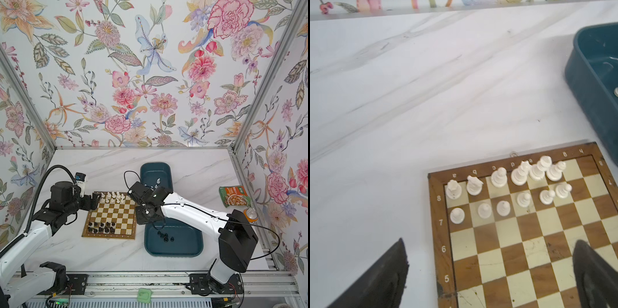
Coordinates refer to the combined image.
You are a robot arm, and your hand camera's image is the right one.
To center on the board at (531, 249), the arm must translate right.
The axial distance from the jaws to the board at (531, 249) is 80 mm.
